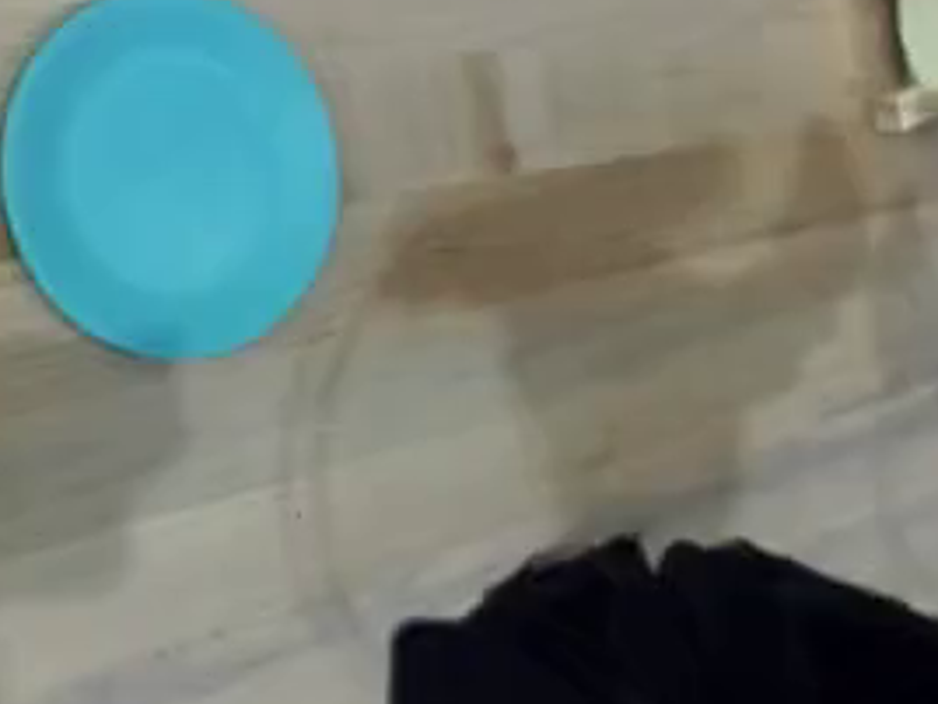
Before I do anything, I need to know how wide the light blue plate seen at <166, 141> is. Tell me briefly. Just about 11 cm.
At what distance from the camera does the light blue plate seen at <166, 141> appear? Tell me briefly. About 40 cm from the camera.
